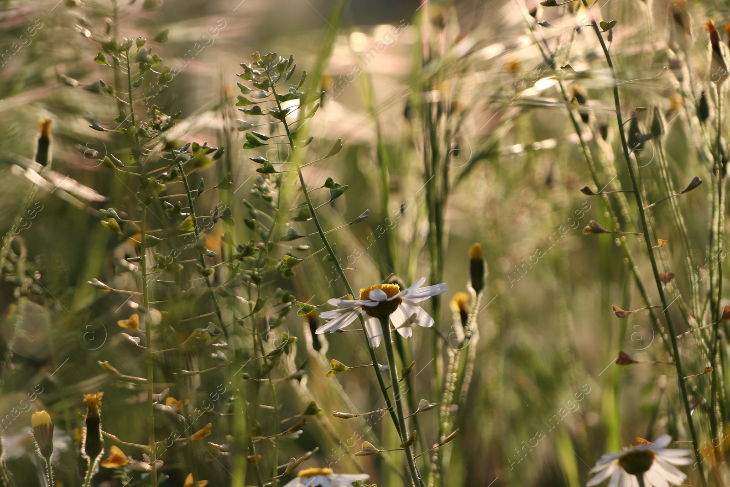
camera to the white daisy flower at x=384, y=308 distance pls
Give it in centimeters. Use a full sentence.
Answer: The white daisy flower at x=384, y=308 has a depth from the camera of 16.2 centimeters.
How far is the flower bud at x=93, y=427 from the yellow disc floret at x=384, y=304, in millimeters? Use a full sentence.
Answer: The vector from the flower bud at x=93, y=427 to the yellow disc floret at x=384, y=304 has a length of 67 millimeters.
